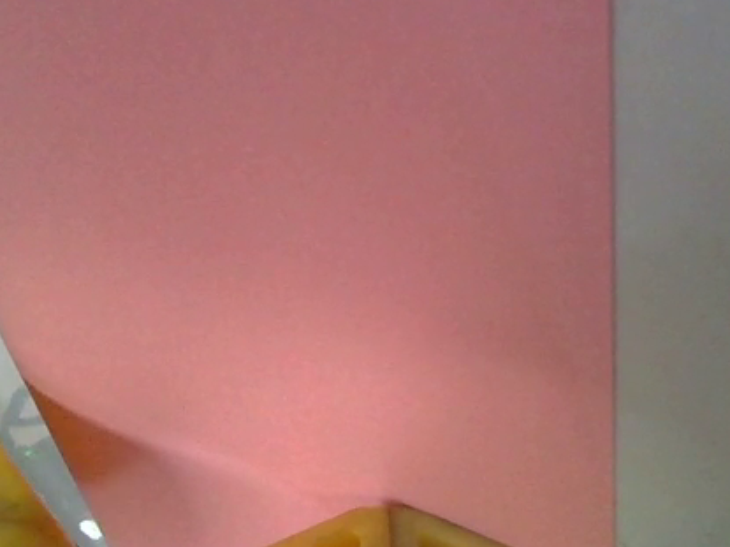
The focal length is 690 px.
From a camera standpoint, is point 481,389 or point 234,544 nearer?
point 481,389

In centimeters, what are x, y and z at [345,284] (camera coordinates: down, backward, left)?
(0.1, -7.6, 0.2)

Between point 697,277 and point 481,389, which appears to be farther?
point 481,389

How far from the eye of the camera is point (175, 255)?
99 millimetres

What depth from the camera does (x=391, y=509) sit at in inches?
3.50

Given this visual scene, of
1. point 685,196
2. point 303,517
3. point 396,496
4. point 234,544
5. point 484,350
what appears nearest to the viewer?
point 685,196

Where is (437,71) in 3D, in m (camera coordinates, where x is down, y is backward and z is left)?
(-0.016, -0.056, -0.006)

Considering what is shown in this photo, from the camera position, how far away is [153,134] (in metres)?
0.088

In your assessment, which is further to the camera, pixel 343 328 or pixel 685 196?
pixel 343 328

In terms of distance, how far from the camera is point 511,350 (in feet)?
0.207

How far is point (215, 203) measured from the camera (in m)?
0.086

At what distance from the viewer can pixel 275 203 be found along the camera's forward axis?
7.8 centimetres

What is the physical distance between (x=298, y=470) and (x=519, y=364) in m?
0.052

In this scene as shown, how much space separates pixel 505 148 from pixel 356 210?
20 mm

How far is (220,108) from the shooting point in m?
0.077

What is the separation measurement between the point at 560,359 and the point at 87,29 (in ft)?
0.226

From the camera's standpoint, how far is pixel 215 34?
0.234ft

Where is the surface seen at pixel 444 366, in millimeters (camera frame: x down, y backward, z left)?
(10, -71, -8)

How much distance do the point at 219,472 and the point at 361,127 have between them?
8.1 centimetres

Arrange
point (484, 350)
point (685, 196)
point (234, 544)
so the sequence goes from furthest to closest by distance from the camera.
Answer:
point (234, 544) > point (484, 350) > point (685, 196)

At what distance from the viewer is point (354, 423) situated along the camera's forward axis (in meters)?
0.088

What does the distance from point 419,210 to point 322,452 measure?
4.6 cm
